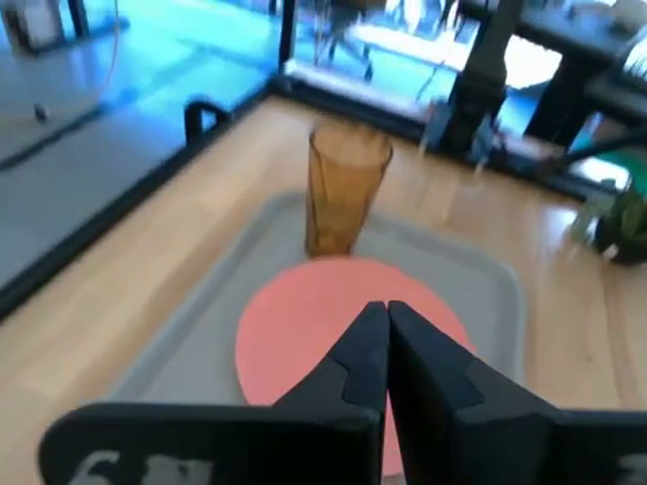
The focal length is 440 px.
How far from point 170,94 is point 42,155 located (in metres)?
0.77

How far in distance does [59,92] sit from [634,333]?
104.95 inches

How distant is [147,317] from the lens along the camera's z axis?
18.18 inches

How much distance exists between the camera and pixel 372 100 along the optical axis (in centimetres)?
85.7

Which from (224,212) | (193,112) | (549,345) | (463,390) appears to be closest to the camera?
(463,390)

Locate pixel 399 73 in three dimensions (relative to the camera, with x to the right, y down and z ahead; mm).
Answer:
(524, -1160, 2980)

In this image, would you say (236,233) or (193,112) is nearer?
(236,233)

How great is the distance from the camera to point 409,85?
9.355 ft

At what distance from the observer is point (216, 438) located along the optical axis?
36mm

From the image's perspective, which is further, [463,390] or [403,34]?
[403,34]

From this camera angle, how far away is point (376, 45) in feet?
10.12

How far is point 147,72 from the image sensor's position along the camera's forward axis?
8.519 feet

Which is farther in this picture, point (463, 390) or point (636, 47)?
point (636, 47)

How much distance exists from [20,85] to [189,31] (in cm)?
118.5

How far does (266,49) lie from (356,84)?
7.868ft

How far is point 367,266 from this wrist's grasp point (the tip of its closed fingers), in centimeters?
43.0

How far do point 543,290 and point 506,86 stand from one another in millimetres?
337

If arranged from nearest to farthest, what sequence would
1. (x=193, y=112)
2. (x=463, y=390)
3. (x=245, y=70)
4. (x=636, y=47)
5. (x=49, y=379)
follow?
(x=463, y=390)
(x=49, y=379)
(x=193, y=112)
(x=636, y=47)
(x=245, y=70)

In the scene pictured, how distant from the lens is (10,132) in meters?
2.04

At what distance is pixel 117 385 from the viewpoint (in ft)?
1.31

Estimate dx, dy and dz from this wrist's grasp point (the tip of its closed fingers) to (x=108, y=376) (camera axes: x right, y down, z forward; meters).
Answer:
(-0.214, 0.105, 0.301)

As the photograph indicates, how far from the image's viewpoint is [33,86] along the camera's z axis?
2.32 meters

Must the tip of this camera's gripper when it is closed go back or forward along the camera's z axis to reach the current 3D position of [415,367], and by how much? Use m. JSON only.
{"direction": "back", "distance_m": 0.033}

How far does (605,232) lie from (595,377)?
0.800 ft

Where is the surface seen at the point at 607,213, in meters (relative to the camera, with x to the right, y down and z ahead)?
(0.417, -0.043, 0.622)

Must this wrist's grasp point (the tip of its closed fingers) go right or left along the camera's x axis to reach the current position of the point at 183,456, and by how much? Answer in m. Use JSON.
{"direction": "left", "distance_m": 0.026}

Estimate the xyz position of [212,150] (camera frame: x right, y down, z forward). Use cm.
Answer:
(-17.4, -14.5, 69.2)
